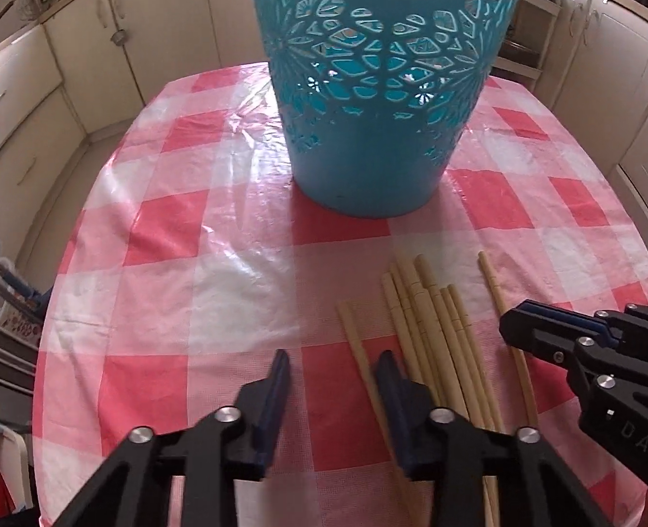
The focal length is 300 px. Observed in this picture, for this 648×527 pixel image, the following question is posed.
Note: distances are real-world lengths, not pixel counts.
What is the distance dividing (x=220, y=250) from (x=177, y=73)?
45.49 inches

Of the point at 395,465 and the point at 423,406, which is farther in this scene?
the point at 395,465

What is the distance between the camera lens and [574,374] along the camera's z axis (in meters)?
0.078

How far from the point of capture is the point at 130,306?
5.62 inches

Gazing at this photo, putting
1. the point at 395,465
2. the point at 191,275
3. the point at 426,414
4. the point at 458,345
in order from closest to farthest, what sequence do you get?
the point at 426,414 → the point at 395,465 → the point at 458,345 → the point at 191,275

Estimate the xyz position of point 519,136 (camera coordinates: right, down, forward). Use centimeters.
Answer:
(19.4, -13.1, 23.1)

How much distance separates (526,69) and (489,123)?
0.864 metres

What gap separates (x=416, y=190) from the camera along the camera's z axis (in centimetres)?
15.7

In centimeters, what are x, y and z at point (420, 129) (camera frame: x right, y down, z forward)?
(4.2, -6.0, 11.7)

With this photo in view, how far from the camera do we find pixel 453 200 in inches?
7.05

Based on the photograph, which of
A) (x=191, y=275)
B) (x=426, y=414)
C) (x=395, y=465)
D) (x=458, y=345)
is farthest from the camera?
(x=191, y=275)

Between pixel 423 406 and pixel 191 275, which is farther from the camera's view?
pixel 191 275

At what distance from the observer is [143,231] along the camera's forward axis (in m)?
0.171

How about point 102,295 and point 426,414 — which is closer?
point 426,414

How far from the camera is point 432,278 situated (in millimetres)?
149

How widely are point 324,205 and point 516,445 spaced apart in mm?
156

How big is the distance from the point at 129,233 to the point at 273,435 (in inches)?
6.57

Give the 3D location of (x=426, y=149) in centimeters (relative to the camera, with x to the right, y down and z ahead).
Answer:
(4.9, -5.5, 13.0)

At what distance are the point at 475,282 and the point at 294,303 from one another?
0.319ft

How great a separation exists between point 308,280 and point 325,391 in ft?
0.185

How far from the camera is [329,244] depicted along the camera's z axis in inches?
6.42

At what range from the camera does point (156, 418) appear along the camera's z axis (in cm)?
11.0

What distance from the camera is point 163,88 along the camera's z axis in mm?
293
